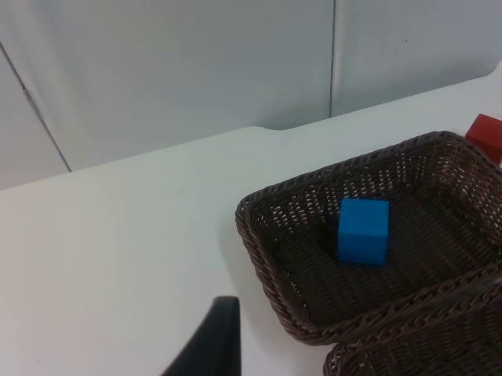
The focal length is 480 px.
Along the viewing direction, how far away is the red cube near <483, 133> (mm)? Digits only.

597

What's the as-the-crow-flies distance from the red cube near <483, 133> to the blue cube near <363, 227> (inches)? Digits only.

8.9

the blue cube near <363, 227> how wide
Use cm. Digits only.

4.8

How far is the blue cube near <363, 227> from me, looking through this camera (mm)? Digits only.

493

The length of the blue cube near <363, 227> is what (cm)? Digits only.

6.8

